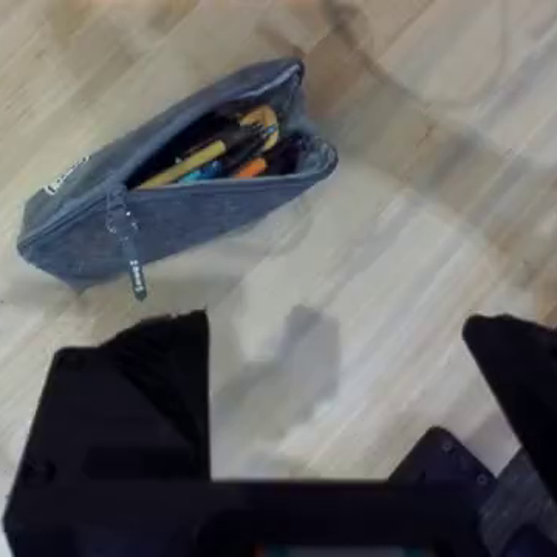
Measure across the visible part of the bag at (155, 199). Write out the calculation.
Actual size ~ 22.8 cm
Opposite edges: (48, 271), (302, 102)
Size in the image = sqrt((302 - 48)**2 + (271 - 102)**2) = 305 px
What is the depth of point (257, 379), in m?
0.447
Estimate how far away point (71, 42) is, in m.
0.443
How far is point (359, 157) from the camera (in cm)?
47.0
